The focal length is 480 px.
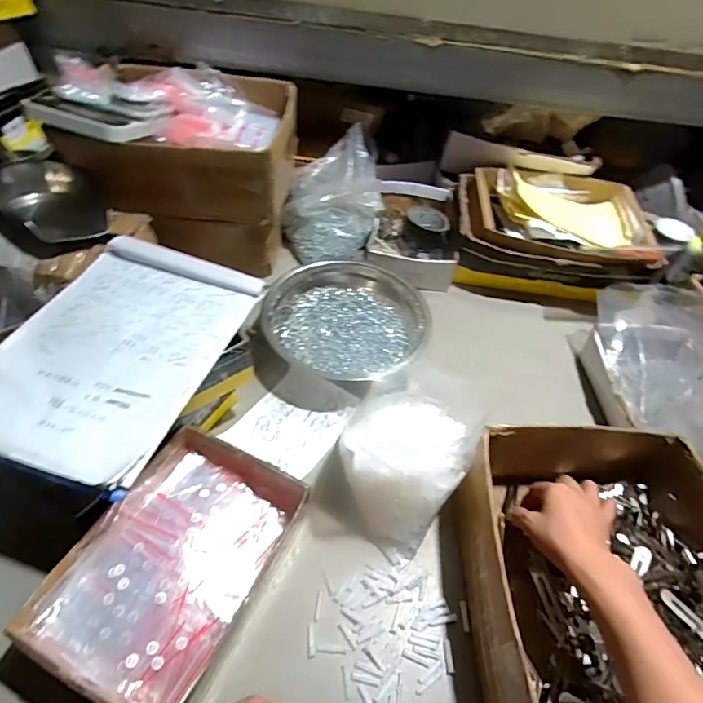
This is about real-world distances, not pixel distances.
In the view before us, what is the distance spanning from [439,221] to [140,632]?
0.82 metres

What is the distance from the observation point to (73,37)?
2.648 feet

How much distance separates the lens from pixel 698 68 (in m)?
0.79

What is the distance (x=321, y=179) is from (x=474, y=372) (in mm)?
457

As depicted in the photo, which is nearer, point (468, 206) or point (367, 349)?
point (367, 349)

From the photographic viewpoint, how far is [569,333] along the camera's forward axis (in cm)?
81.6

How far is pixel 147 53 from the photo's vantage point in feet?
2.69

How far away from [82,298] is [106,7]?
1.835 feet

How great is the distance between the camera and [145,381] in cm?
50.0

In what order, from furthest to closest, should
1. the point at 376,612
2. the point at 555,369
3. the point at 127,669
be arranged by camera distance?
the point at 555,369, the point at 376,612, the point at 127,669

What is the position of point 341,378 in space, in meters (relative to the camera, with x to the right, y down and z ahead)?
(-0.015, 0.039, 0.692)

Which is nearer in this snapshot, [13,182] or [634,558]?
[634,558]

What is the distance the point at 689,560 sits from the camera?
20.21 inches

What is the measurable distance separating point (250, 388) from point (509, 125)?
697 millimetres

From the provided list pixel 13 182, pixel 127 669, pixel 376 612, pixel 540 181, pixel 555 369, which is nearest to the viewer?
pixel 127 669

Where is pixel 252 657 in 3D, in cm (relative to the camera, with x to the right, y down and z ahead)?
(-10.0, 30.9, 48.0)

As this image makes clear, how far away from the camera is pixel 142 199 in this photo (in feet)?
2.50

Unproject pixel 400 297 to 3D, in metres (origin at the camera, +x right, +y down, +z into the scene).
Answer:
(0.075, -0.084, 0.740)

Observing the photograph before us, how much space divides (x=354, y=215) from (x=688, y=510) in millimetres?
666

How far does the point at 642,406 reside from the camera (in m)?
0.67

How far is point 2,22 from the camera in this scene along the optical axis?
29.01 inches

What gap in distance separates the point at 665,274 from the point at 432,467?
0.66m
